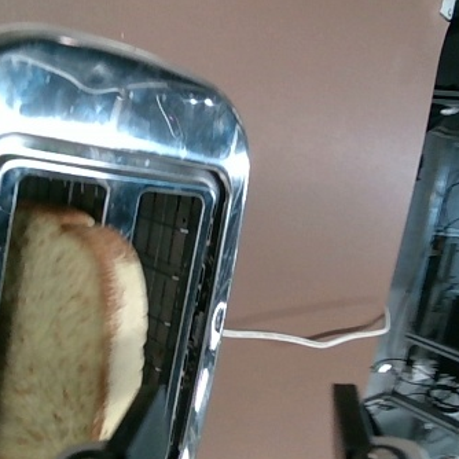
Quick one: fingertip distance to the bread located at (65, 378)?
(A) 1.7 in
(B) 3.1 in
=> (B) 3.1 in
